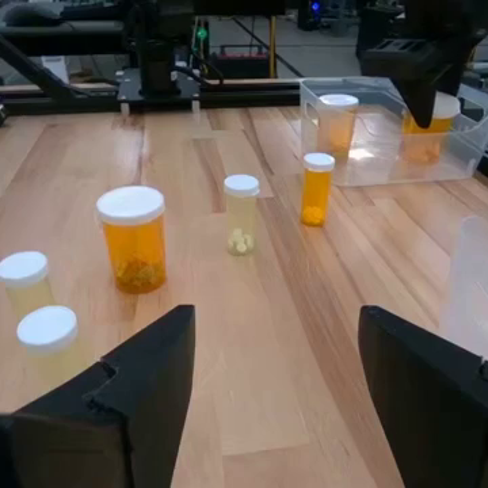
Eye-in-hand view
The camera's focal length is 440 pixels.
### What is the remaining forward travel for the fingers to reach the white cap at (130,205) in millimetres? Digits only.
193

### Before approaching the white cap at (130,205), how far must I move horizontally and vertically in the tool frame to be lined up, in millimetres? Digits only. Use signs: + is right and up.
(-87, -23)

